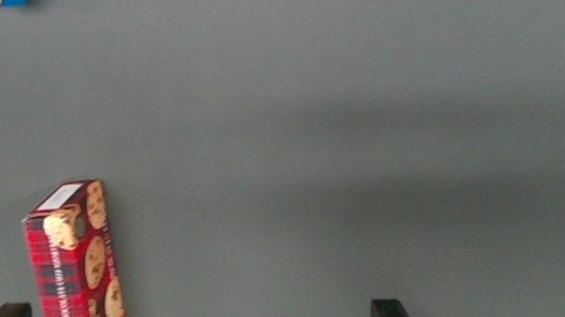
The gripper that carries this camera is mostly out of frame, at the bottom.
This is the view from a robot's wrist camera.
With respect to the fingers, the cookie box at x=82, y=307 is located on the left.
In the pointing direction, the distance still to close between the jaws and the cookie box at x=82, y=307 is 13 inches.
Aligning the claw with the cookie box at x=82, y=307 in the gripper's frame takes 5 inches to the left and 7 inches down.
